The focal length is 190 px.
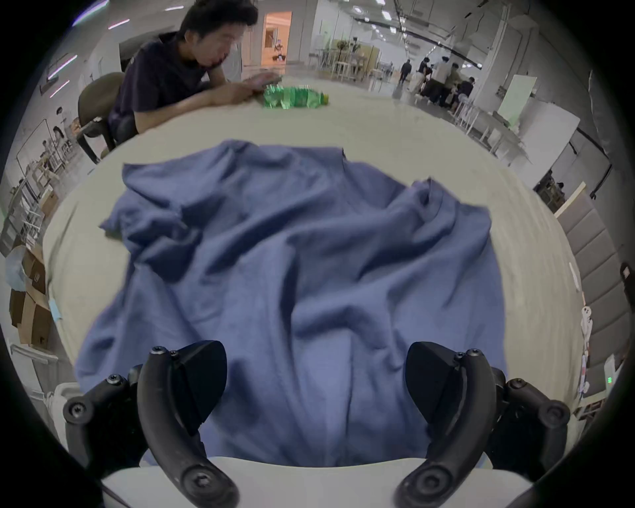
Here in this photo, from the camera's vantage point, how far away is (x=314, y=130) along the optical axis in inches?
11.75

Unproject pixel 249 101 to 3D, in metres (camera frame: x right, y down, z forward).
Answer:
(-0.190, -0.427, 0.385)

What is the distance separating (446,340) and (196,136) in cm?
48.5

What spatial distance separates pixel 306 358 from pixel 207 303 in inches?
3.74

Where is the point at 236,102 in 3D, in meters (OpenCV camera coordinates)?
(-0.222, -0.418, 0.373)

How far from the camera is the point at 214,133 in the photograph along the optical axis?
273mm

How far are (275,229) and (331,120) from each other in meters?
0.324

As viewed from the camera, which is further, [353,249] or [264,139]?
[264,139]

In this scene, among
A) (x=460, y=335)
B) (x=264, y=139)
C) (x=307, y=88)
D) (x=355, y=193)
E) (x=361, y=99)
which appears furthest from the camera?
(x=361, y=99)

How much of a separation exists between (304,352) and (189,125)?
496 mm

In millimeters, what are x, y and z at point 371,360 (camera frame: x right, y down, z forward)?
(44, 86, 133)

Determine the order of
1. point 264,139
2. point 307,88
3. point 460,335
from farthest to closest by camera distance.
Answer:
1. point 307,88
2. point 264,139
3. point 460,335

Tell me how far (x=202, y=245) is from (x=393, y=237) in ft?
0.630

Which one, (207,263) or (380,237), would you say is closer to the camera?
(207,263)

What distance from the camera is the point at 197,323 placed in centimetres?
13.2

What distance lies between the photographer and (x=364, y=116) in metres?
0.383

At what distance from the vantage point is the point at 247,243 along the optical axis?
16.8 cm

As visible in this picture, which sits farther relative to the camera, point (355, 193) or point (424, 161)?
point (424, 161)

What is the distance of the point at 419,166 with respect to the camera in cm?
28.4

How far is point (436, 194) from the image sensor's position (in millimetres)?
211

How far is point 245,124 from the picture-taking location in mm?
296

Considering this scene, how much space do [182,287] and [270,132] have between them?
28.2cm

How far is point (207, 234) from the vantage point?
172 millimetres
